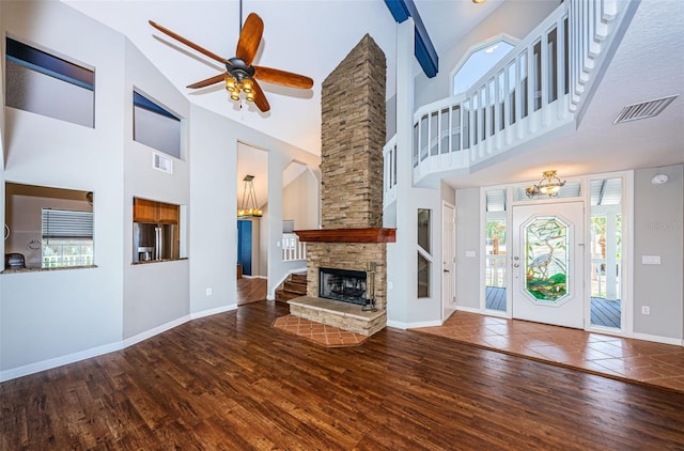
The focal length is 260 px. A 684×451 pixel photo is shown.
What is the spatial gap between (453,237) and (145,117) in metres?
6.08

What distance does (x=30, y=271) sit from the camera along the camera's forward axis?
272 cm

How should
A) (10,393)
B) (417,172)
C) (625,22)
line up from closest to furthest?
(625,22)
(10,393)
(417,172)

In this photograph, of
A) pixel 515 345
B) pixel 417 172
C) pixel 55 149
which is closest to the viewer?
pixel 55 149

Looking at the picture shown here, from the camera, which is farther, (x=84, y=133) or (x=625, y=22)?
(x=84, y=133)

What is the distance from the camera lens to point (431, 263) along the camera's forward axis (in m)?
4.32

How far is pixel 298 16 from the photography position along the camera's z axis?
4039mm

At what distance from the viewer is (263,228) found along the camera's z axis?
9.02 metres

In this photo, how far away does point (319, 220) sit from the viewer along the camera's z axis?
7.73m

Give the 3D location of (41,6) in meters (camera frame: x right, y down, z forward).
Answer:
(-3.28, -2.38, 2.79)

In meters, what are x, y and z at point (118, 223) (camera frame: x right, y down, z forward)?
(-2.89, -0.02, 3.30)

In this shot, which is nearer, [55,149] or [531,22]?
[55,149]

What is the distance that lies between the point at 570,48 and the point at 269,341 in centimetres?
449

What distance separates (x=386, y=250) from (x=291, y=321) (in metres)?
2.02

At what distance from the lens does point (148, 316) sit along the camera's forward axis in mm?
3676

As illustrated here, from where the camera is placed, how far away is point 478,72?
5.27m

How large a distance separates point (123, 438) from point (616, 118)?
468 cm

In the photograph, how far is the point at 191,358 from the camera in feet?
10.1

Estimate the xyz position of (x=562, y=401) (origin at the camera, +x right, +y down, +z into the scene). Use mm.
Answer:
(1971, 1570, 2283)

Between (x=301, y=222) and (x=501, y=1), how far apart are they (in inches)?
266

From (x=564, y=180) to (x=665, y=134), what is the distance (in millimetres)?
1801

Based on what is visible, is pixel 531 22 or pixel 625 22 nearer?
pixel 625 22

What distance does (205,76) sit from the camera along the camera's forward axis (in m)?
4.25
